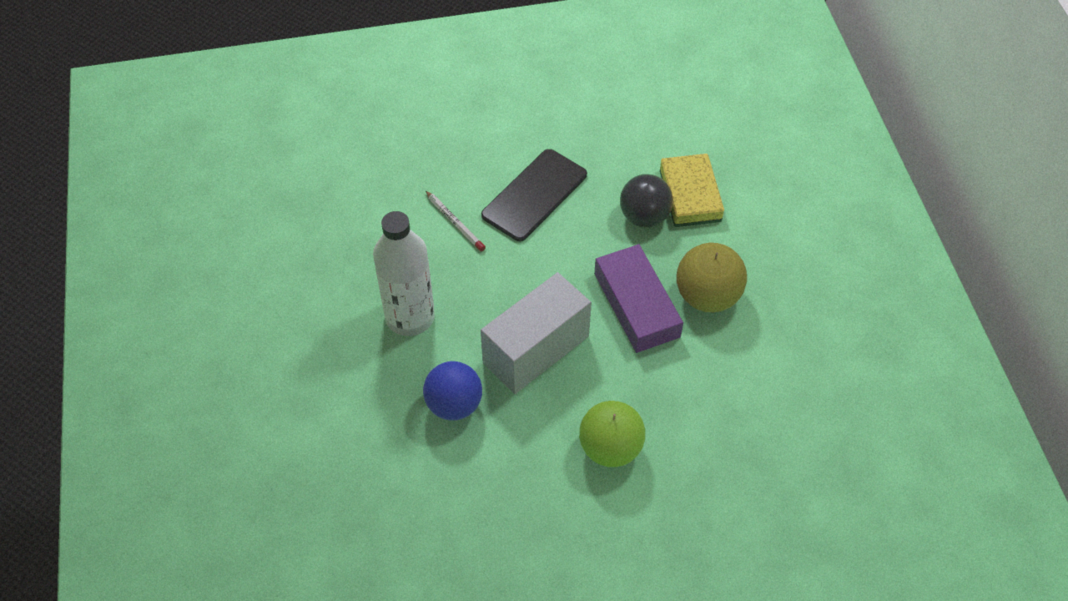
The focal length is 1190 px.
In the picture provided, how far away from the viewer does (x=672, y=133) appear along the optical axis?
5.250 ft

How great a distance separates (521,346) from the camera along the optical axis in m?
1.32

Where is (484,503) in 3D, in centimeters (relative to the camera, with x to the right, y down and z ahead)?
(-5.4, 22.2, 130.1)

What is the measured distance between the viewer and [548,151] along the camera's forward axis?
1571 millimetres

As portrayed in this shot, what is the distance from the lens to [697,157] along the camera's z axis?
1544mm

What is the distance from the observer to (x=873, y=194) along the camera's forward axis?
1541 millimetres

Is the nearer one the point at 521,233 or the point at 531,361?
the point at 531,361

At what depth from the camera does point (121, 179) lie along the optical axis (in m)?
1.55

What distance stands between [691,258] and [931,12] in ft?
1.56

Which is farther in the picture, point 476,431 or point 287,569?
point 476,431

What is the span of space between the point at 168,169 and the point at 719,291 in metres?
0.74

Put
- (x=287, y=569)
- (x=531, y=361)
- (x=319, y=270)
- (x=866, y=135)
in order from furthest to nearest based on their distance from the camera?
(x=866, y=135) > (x=319, y=270) > (x=531, y=361) > (x=287, y=569)

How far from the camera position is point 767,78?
5.437ft

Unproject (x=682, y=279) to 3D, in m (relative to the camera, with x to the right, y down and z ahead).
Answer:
(0.174, -0.025, 1.403)

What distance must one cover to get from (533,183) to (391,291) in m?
0.29

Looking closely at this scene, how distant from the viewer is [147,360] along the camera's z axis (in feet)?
4.60

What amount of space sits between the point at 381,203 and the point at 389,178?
4.2 centimetres
